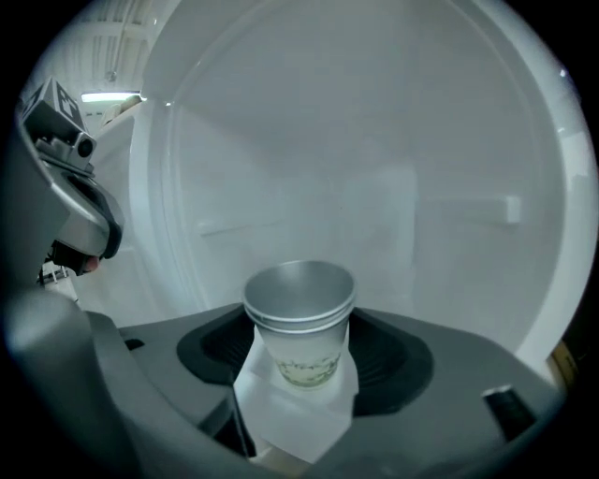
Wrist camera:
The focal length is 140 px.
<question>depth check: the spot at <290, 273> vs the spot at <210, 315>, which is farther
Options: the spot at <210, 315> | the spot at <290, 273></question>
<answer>the spot at <290, 273></answer>
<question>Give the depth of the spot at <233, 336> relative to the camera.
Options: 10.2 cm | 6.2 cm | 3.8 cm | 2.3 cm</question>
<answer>6.2 cm</answer>
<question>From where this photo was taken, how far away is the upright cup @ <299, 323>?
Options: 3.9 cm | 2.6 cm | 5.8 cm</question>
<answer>5.8 cm</answer>
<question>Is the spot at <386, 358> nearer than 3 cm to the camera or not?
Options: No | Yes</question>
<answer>No</answer>
